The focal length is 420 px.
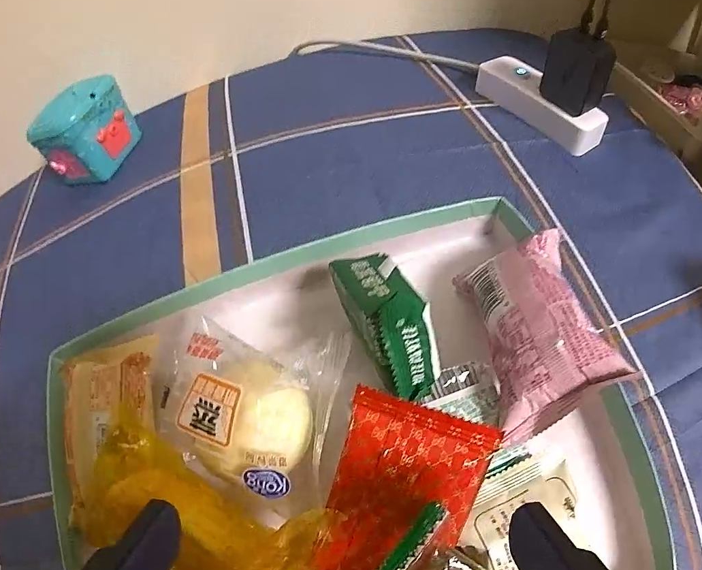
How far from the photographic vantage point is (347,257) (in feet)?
0.763

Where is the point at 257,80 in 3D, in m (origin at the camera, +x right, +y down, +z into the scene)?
(-0.092, -0.216, 0.387)

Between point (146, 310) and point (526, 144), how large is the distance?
0.293 m

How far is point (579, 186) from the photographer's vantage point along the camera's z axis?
0.273 m

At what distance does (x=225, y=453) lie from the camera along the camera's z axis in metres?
0.145

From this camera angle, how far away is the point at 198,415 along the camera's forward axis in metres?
0.152

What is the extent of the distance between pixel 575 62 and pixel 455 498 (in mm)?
297

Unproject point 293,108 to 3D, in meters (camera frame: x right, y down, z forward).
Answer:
(-0.048, -0.157, 0.343)

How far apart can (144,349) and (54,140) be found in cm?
22.9

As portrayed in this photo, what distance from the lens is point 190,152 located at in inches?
12.86

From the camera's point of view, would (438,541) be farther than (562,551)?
Yes

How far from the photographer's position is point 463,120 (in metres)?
0.317

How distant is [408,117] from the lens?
321mm

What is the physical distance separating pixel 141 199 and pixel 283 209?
126 millimetres

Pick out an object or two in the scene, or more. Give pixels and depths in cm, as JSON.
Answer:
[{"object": "tray", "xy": [266, 265], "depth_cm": 22.0}]

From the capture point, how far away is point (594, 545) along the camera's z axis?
148mm

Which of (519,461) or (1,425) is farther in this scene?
(1,425)

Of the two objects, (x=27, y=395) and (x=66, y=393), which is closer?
(x=66, y=393)
